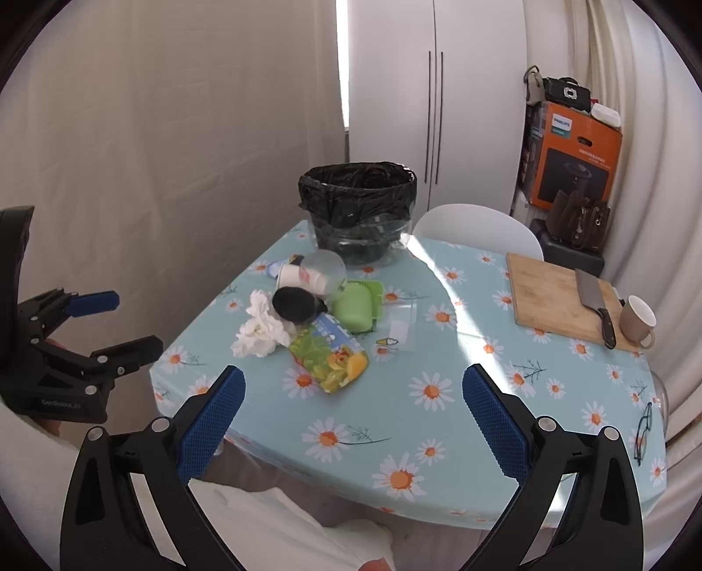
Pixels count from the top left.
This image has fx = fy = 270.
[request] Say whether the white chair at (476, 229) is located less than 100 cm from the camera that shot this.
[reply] Yes.
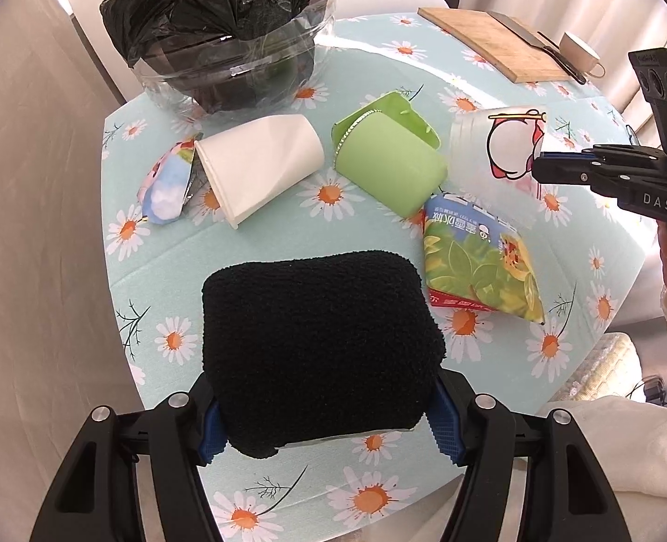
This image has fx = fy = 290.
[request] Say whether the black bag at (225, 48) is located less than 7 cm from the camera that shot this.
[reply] No.
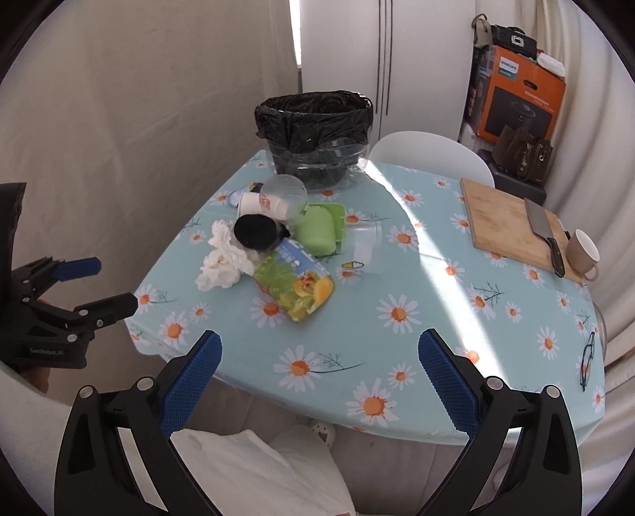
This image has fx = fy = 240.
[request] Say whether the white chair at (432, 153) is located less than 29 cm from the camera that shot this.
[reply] No.
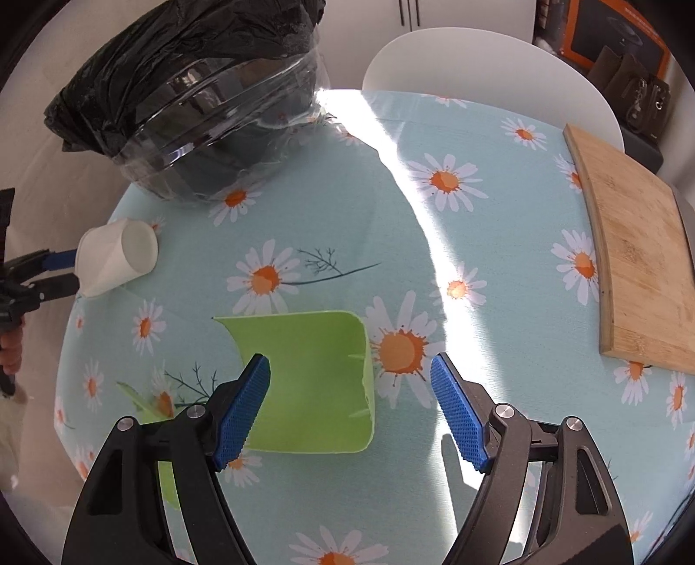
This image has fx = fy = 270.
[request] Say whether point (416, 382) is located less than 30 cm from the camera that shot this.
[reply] Yes.
